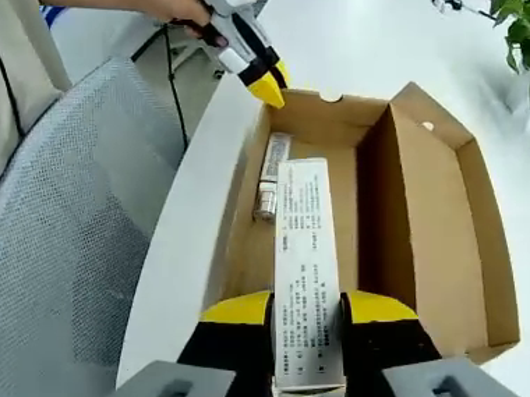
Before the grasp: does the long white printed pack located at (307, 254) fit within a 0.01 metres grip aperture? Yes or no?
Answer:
no
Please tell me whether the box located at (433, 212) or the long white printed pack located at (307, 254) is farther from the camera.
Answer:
box
